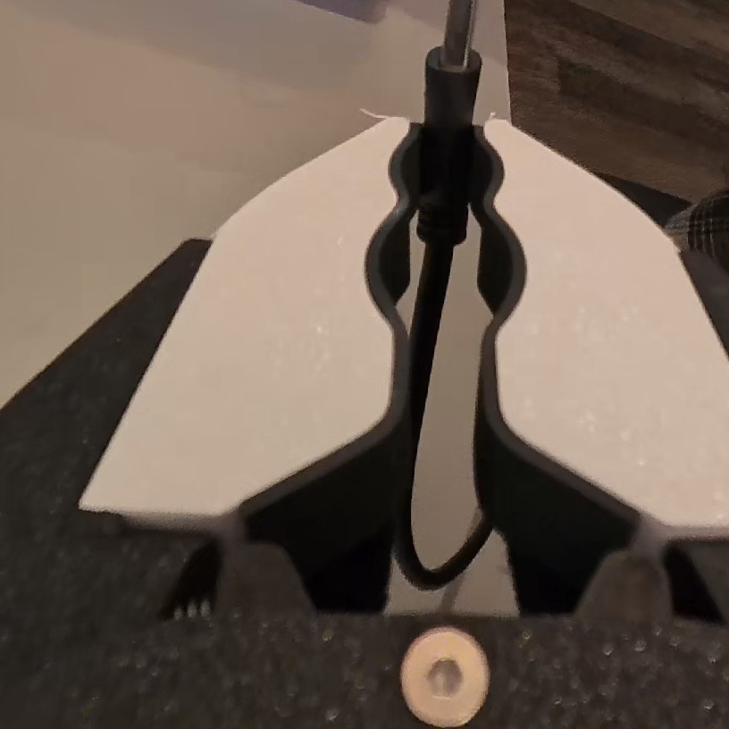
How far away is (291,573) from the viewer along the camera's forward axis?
6.5cm

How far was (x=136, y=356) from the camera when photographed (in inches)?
3.29

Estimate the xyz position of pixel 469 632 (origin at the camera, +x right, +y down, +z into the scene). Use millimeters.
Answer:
(8, 18, 58)

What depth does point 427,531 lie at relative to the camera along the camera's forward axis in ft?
1.23

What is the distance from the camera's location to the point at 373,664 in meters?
0.06

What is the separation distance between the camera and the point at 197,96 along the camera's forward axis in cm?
43.9

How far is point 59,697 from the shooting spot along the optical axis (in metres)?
0.06

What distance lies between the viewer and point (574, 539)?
0.07 meters

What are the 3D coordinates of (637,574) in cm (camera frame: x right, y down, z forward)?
(2.3, 1.6, 6.3)

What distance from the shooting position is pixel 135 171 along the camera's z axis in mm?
405

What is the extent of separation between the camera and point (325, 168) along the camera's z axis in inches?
4.20
